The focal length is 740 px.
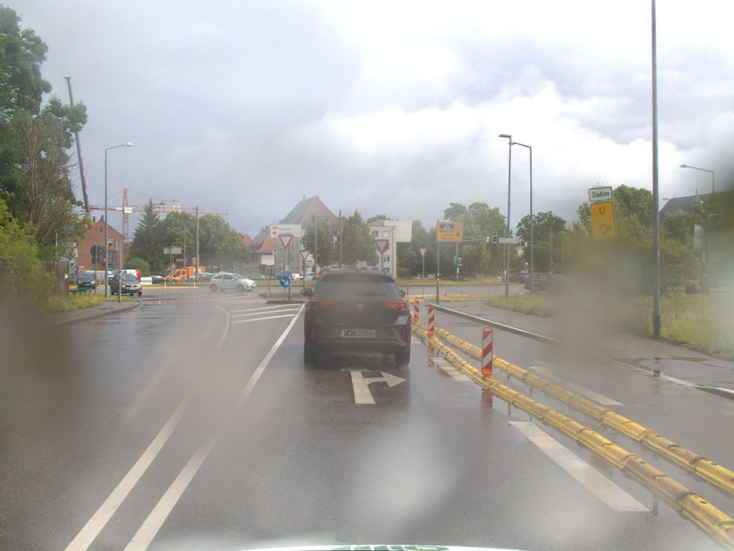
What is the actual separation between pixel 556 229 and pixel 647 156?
275 centimetres

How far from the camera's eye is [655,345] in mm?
15701

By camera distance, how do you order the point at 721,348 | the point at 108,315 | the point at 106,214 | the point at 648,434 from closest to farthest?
1. the point at 648,434
2. the point at 721,348
3. the point at 108,315
4. the point at 106,214

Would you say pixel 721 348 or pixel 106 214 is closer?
pixel 721 348

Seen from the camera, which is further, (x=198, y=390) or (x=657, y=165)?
(x=657, y=165)

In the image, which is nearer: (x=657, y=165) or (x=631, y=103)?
(x=657, y=165)

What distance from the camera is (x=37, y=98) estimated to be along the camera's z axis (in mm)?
37527

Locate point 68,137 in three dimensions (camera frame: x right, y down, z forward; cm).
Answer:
(-1607, -706, 3949)

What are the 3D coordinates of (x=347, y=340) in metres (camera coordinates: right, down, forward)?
(-0.29, 0.94, 11.32)

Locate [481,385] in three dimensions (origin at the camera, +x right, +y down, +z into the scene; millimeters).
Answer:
(1622, 1490, 10551)

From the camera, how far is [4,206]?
3250 centimetres

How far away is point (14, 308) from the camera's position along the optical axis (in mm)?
24720

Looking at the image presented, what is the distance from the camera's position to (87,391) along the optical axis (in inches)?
391

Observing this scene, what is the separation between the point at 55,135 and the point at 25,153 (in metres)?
1.51

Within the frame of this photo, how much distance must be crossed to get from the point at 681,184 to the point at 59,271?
84.1 ft

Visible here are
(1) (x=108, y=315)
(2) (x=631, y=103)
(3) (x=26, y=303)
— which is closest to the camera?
(2) (x=631, y=103)

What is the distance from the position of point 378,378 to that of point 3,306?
60.6 ft

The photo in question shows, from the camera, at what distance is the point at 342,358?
37.9 feet

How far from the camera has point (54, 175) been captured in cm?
3339

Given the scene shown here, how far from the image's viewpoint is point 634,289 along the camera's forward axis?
3992cm

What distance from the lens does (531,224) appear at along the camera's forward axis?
19.2 metres

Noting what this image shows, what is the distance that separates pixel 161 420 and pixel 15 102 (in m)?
36.9

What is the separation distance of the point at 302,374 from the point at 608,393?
4529 millimetres
